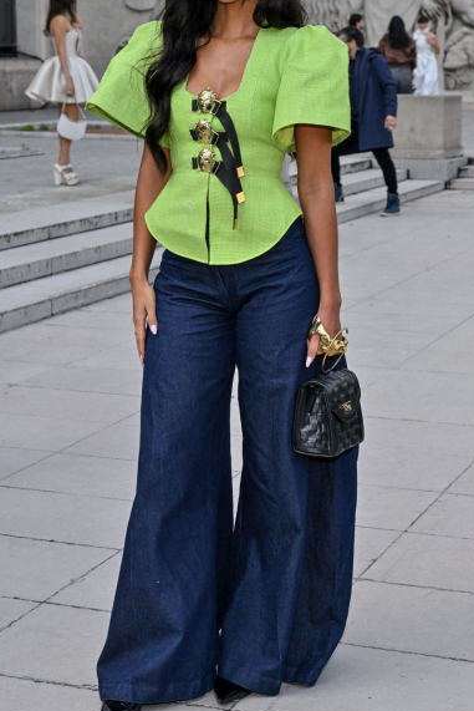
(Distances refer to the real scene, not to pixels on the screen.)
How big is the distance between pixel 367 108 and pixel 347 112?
885cm

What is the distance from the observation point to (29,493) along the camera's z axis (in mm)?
5053

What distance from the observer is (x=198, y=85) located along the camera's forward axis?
322 centimetres

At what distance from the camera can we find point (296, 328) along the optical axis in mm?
3247

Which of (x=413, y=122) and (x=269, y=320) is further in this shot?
(x=413, y=122)

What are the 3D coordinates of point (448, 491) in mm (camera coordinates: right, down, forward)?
(771, 494, 5059)

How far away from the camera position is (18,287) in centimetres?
872

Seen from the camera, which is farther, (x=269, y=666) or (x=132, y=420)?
(x=132, y=420)

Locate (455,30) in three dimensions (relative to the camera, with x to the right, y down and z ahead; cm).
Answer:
(378, -561, 2379)

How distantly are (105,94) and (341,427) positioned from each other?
0.97 meters

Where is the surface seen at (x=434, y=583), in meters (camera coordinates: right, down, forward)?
(0.59, 0.68, 4.17)

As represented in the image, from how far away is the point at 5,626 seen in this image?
12.7 ft

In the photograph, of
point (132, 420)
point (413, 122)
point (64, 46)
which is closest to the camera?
point (132, 420)

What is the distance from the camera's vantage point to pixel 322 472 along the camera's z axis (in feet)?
11.1

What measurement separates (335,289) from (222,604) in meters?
0.84

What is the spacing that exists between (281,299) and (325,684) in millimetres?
1005

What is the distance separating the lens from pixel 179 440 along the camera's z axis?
3.27m

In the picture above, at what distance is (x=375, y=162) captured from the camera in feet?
51.3

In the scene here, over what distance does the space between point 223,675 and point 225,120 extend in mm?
1332

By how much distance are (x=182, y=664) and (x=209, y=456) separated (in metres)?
0.50

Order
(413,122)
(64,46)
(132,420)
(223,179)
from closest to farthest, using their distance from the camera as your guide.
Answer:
(223,179) < (132,420) < (64,46) < (413,122)

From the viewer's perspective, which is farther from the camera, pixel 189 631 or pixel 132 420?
pixel 132 420

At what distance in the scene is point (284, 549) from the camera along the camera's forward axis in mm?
3330
